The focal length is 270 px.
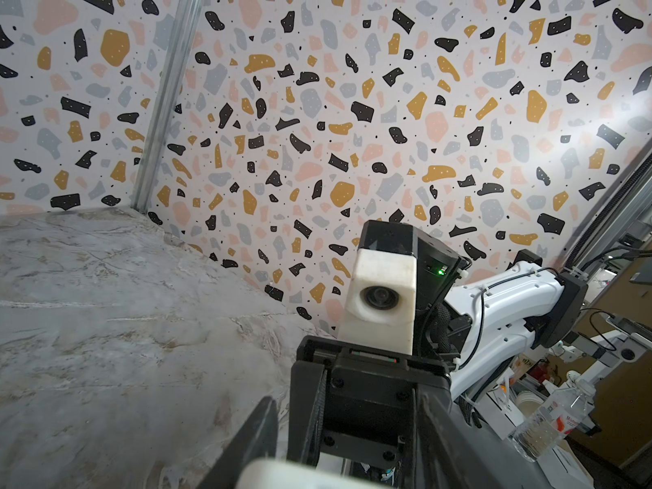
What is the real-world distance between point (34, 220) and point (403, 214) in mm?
752

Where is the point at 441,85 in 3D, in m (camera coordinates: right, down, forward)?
(0.265, -0.337, 0.622)

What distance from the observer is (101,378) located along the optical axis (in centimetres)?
37.4

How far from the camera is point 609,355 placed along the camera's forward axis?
60.3 cm

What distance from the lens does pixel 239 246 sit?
787 mm

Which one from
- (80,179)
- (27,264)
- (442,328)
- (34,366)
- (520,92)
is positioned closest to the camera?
(442,328)

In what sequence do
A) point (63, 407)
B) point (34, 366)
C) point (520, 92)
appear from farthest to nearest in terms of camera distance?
point (520, 92) > point (34, 366) > point (63, 407)

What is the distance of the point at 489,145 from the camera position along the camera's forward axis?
61.7cm

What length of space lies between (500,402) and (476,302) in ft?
1.79

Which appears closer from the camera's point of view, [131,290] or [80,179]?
[131,290]

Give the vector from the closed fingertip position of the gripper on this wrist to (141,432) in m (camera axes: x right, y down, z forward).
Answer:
(-0.228, 0.158, 0.248)

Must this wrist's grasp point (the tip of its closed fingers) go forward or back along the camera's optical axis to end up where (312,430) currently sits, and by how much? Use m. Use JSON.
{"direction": "back", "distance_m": 0.019}

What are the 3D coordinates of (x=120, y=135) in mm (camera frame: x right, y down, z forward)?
(-475, -236, 688)

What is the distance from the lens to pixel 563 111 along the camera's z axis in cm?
57.0

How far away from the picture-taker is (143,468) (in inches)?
12.27

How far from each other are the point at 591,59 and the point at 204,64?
2.810 feet

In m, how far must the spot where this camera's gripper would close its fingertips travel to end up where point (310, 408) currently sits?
0.04

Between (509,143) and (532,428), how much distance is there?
66.0 centimetres

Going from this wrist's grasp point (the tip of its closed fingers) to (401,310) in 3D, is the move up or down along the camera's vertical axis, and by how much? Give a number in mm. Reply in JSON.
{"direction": "up", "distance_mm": 21}

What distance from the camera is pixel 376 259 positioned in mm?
137

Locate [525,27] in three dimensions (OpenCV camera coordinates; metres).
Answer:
(0.421, -0.428, 0.569)

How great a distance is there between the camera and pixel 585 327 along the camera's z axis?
626 millimetres

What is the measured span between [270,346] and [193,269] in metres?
0.26

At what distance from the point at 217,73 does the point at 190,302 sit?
0.52 meters

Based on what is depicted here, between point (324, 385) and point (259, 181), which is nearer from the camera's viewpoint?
point (324, 385)

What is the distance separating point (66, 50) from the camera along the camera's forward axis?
53.3cm

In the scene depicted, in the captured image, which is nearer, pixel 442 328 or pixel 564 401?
pixel 442 328
